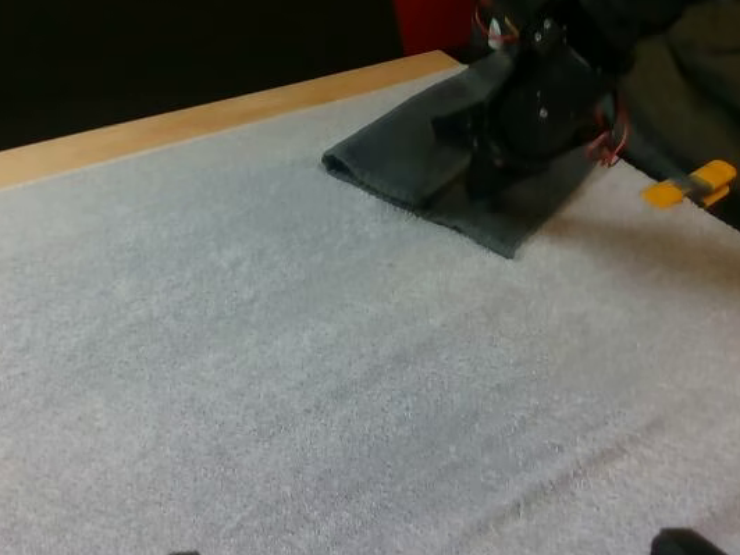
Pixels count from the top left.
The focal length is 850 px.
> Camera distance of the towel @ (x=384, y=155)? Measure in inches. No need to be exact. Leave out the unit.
26
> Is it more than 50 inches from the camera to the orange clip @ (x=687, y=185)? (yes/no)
no
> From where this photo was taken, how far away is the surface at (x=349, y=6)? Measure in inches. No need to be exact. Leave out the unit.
40
